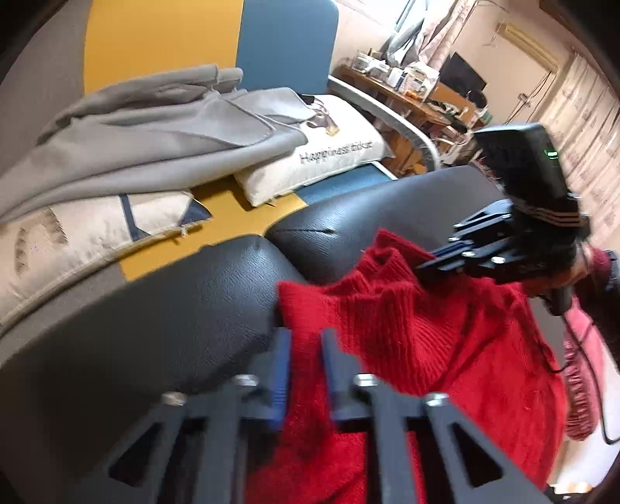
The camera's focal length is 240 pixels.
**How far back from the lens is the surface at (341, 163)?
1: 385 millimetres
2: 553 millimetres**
2

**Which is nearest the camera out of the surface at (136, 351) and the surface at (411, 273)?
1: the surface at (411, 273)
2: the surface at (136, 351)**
2

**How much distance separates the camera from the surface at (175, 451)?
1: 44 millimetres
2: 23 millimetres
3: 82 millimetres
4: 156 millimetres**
1

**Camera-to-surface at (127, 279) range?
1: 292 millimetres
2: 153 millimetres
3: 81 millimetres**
1

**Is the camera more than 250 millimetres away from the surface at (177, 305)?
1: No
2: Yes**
1

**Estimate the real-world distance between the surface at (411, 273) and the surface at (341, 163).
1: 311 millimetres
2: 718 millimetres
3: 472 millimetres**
3

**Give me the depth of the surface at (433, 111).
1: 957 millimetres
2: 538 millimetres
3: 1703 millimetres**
1

